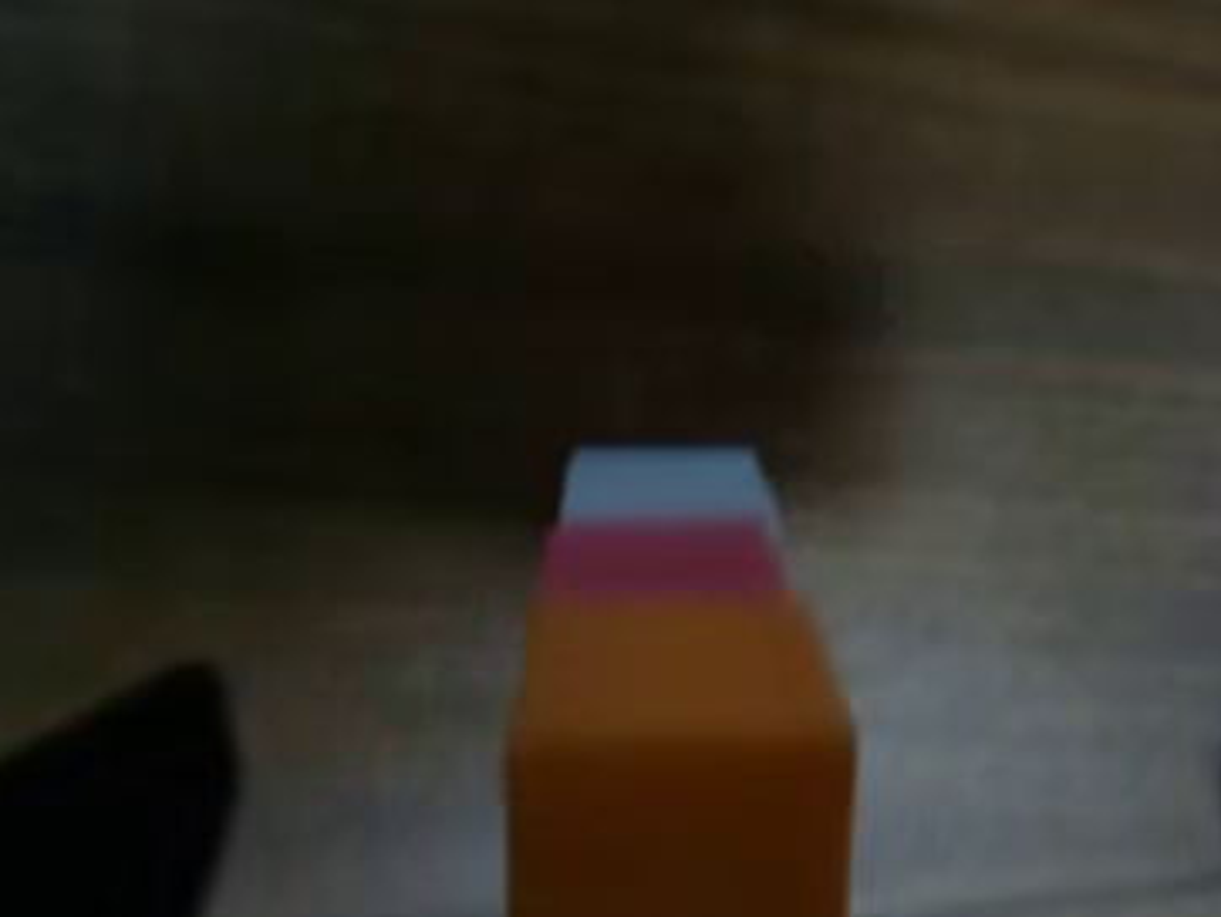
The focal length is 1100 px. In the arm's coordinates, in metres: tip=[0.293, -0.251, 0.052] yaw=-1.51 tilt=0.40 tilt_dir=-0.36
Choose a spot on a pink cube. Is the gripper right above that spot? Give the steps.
Pink cube: at (666, 557)
Where the gripper would land: (720, 740)
Offset right in the picture ≈ -0.004 m
Offset up in the picture ≈ 0.010 m
Picture right, in the arm's axes = (cos(yaw), sin(yaw)) = (cos(-1.51), sin(-1.51)) = (0.061, -0.998)
Picture up, in the arm's axes = (-sin(yaw), cos(yaw)) = (0.998, 0.061)
Move = offset right * picture right + offset up * picture up = -0.004 * (0.061, -0.998) + 0.010 * (0.998, 0.061) = (0.010, 0.005) m
Target = tip + move = (0.293, -0.251) + (0.010, 0.005) = (0.303, -0.246) m
Distance to move = sqrt(0.010^2 + 0.005^2) = 0.011 m
Lined up (within 0.02 m)? 0.011 < 0.02, so yes
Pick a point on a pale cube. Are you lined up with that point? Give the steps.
Pale cube: at (666, 487)
Where the gripper would land: (720, 740)
Offset right in the picture ≈ -0.002 m
Offset up in the picture ≈ 0.012 m
Picture right, in the arm's axes = (cos(yaw), sin(yaw)) = (cos(-1.51), sin(-1.51)) = (0.061, -0.998)
Picture up, in the arm's axes = (-sin(yaw), cos(yaw)) = (0.998, 0.061)
Move = offset right * picture right + offset up * picture up = -0.002 * (0.061, -0.998) + 0.012 * (0.998, 0.061) = (0.012, 0.003) m
Target = tip + move = (0.293, -0.251) + (0.012, 0.003) = (0.305, -0.248) m
Distance to move = sqrt(0.012^2 + 0.003^2) = 0.012 m
Lined up (within 0.02 m)? 0.012 < 0.02, so yes
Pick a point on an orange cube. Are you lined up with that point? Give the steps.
Orange cube: at (679, 753)
Where the gripper would land: (720, 740)
Offset right in the picture ≈ -0.005 m
Offset up in the picture ≈ 0.007 m
Picture right, in the arm's axes = (cos(yaw), sin(yaw)) = (cos(-1.51), sin(-1.51)) = (0.061, -0.998)
Picture up, in the arm's axes = (-sin(yaw), cos(yaw)) = (0.998, 0.061)
Move = offset right * picture right + offset up * picture up = -0.005 * (0.061, -0.998) + 0.007 * (0.998, 0.061) = (0.007, 0.005) m
Target = tip + move = (0.293, -0.251) + (0.007, 0.005) = (0.300, -0.246) m
Distance to move = sqrt(0.007^2 + 0.005^2) = 0.009 m
Lined up (within 0.02 m)? 0.009 < 0.02, so yes
